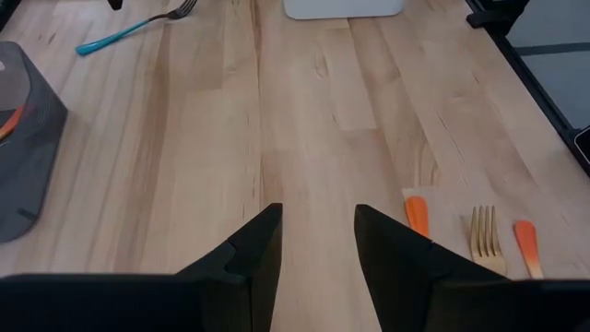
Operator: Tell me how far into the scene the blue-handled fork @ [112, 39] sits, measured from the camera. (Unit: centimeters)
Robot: 43.0 centimeters
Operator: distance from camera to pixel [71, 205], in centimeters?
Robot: 29.9 centimeters
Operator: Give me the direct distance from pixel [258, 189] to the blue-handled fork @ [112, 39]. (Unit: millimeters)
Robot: 335 millimeters
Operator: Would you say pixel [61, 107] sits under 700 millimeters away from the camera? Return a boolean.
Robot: True
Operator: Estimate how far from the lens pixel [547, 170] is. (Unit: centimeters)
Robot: 31.2 centimeters
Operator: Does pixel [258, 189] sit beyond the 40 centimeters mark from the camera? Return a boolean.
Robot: False
